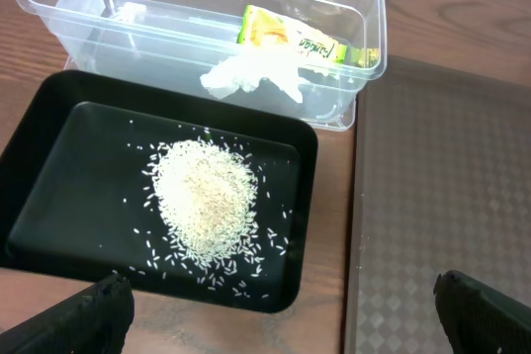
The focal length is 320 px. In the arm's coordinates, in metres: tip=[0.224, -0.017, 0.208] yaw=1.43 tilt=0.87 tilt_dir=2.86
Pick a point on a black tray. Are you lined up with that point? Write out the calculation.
Black tray: at (52, 221)
Going straight down, the gripper lands at: (239, 304)
Gap right in the picture ≈ -0.175 m
Gap up in the picture ≈ 0.068 m
Picture right, in the arm's axes = (cos(yaw), sin(yaw)) = (cos(1.43), sin(1.43)) = (0.140, 0.990)
Picture up, in the arm's axes = (-sin(yaw), cos(yaw)) = (-0.990, 0.140)
Move = gap right · picture right + gap up · picture up = -0.175 · (0.140, 0.990) + 0.068 · (-0.990, 0.140) = (-0.092, -0.164) m
New position = tip + move = (0.224, -0.017) + (-0.092, -0.164) = (0.132, -0.181) m
Length of the move = √((-0.092)² + (-0.164)²) = 0.188 m
Lined up (within 0.02 m)? 0.188 ≥ 0.02, so no
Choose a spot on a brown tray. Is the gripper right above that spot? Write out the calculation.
Brown tray: at (474, 192)
Going straight down, the gripper lands at: (239, 304)
Gap right in the picture ≈ 0.267 m
Gap up in the picture ≈ 0.127 m
Picture right, in the arm's axes = (cos(yaw), sin(yaw)) = (cos(1.43), sin(1.43)) = (0.140, 0.990)
Picture up, in the arm's axes = (-sin(yaw), cos(yaw)) = (-0.990, 0.140)
Move = gap right · picture right + gap up · picture up = 0.267 · (0.140, 0.990) + 0.127 · (-0.990, 0.140) = (-0.088, 0.282) m
New position = tip + move = (0.224, -0.017) + (-0.088, 0.282) = (0.136, 0.265) m
Length of the move = √((-0.088)² + 0.282²) = 0.295 m
Lined up (within 0.02 m)? 0.295 ≥ 0.02, so no
